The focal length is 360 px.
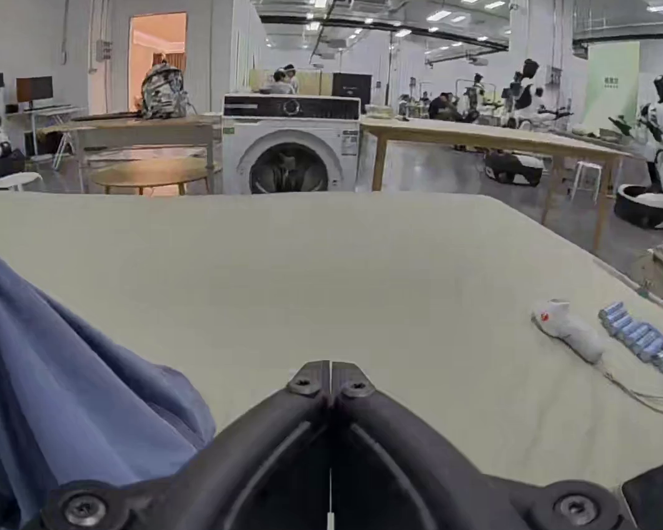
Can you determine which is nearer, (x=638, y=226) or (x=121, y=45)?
(x=638, y=226)

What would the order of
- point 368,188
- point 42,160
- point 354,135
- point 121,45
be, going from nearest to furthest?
point 354,135
point 368,188
point 42,160
point 121,45

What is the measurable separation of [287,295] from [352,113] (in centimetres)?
111.3

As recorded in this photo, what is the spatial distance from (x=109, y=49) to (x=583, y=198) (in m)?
7.86

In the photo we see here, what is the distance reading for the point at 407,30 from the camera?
6818 mm

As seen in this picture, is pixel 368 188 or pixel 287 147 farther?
pixel 368 188

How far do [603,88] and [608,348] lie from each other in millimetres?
5227

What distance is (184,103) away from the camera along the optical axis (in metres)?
1.51

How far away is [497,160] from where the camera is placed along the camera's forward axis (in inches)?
153.79

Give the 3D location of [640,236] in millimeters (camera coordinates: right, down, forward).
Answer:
(2856, -135, 2469)

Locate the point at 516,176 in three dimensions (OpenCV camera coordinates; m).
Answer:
(2.308, -1.027, 3.931)

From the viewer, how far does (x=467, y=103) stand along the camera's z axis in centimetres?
628.3

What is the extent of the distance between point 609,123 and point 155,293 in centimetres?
529.6

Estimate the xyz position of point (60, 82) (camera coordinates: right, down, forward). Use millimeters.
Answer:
(-4611, -2865, 4266)

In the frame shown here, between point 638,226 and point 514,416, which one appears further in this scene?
point 638,226

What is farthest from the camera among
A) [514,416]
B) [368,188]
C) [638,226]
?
[638,226]

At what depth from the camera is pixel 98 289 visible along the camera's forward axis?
487 mm

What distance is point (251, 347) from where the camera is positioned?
1.380 ft

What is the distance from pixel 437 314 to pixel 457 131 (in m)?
1.28

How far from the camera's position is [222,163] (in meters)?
1.43

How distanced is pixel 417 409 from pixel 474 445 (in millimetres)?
70

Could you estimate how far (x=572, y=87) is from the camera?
5.08m

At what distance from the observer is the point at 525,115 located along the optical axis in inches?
141.00
